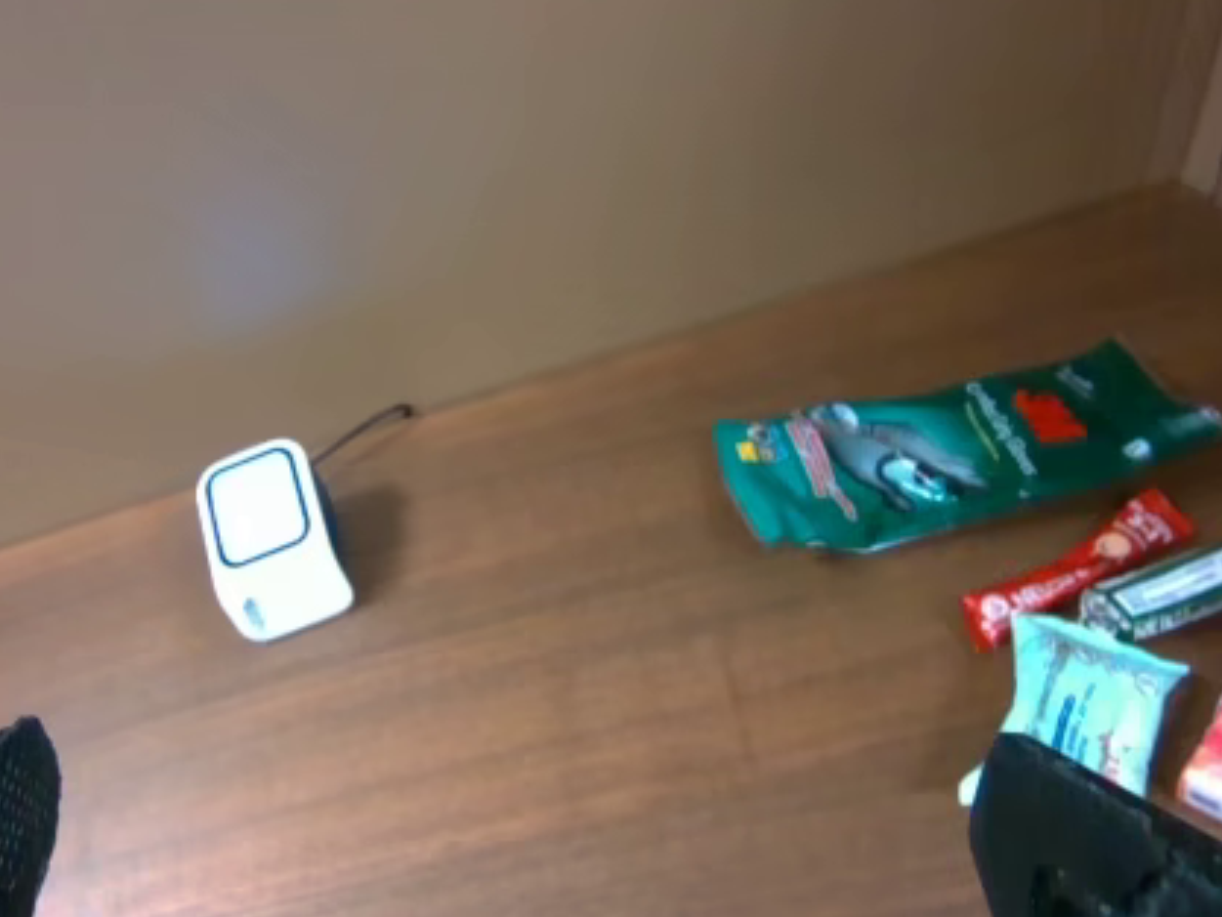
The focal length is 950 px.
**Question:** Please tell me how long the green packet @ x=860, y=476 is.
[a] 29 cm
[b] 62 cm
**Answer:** [a]

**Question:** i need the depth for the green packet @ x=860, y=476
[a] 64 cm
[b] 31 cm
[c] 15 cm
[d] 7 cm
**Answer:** [a]

